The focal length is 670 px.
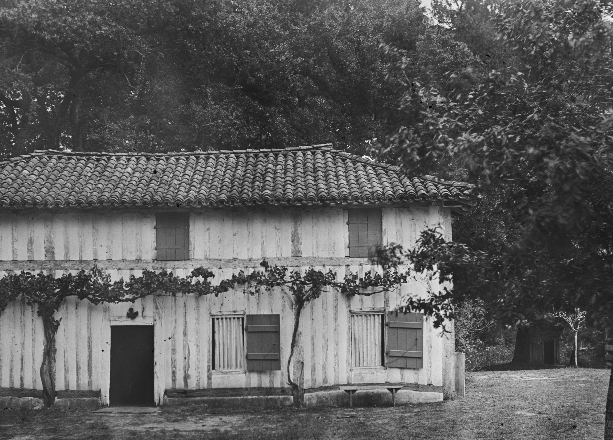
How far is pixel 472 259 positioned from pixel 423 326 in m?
6.33

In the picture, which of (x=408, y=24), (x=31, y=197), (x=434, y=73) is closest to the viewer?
(x=434, y=73)

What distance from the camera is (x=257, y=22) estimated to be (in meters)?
10.8

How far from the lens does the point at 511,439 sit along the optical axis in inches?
375

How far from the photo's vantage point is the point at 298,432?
1030cm

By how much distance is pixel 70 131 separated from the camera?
1227 cm

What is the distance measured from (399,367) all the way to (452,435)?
3.23 m

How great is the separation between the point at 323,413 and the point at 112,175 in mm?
6063

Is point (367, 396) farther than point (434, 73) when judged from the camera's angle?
Yes

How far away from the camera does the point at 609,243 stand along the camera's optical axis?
6.91 metres

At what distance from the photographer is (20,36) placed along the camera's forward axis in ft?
35.4

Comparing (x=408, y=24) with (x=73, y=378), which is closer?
(x=408, y=24)

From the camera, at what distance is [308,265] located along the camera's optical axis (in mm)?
13102

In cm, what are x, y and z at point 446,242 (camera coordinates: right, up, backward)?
(156, -26, -772)

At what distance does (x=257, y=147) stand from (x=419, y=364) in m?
5.35

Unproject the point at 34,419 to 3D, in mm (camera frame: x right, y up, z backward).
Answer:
(-4645, -3411, -11025)

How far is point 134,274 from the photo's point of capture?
12806mm

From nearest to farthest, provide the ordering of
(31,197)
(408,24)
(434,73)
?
(434,73), (408,24), (31,197)

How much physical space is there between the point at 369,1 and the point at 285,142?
13.8 ft

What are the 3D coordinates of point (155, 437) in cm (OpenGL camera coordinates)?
(-225, -327, -982)

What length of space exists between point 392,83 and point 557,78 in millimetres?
2386

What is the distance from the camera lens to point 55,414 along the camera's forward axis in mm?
11488

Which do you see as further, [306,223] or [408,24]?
[306,223]
